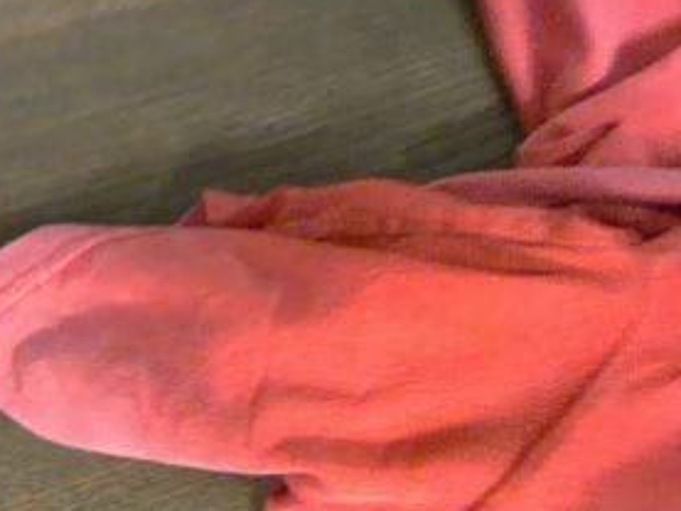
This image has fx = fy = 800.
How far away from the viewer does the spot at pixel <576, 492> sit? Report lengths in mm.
Maybe 225 mm.
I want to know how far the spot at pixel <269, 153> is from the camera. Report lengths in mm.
Around 296 mm.
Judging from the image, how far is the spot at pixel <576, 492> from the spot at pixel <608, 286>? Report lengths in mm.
Roughly 59 mm in a straight line.
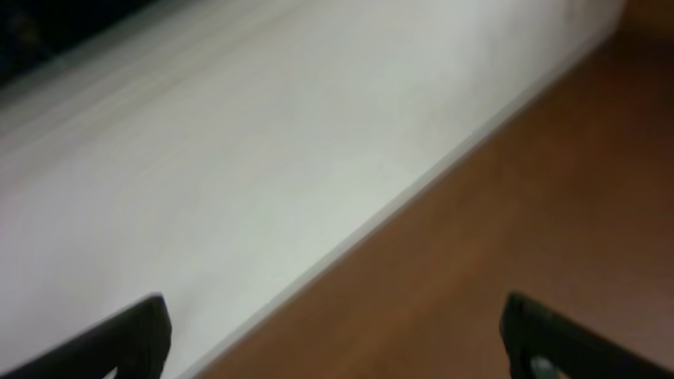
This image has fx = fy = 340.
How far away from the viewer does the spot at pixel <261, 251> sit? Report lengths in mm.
Maybe 439 mm.
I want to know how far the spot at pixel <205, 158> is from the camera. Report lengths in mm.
Around 321 mm.
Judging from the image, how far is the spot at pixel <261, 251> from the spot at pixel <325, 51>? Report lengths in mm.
Roughly 254 mm in a straight line.
